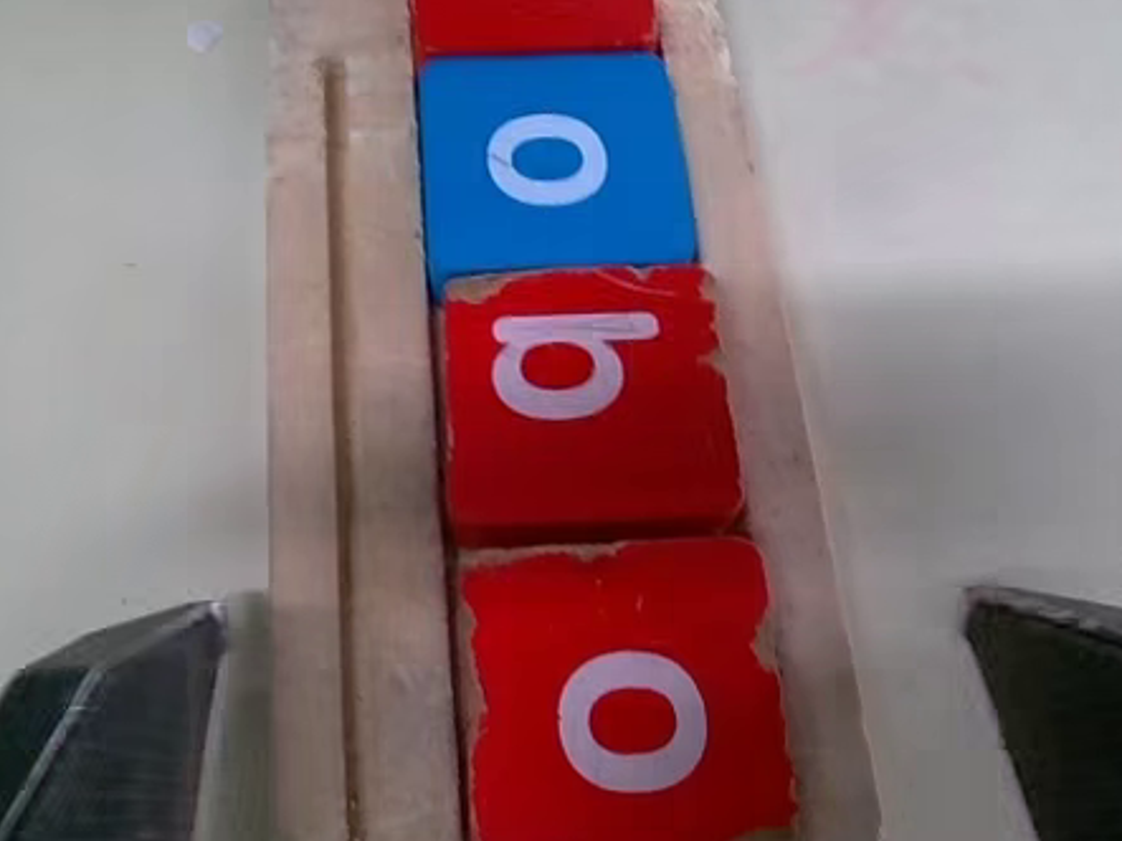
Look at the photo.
the blue block near (553, 160) grip opening	1.2 inches
